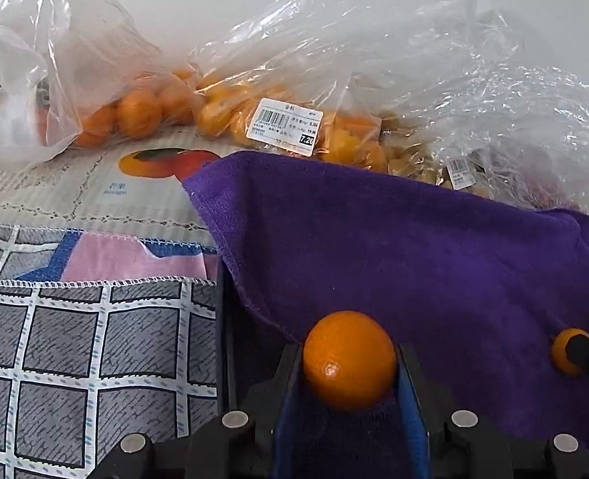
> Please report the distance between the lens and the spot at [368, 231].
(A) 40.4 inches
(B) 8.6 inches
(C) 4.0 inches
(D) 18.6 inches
B
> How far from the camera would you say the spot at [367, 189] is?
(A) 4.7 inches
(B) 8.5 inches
B
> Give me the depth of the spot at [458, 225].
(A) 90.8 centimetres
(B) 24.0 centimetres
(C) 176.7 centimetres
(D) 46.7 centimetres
B
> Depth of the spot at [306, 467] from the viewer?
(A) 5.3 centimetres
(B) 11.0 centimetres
B
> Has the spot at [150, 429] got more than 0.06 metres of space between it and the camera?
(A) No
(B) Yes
B
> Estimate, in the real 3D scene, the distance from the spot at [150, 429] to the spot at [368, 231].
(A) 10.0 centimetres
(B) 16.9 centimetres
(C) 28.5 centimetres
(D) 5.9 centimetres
B
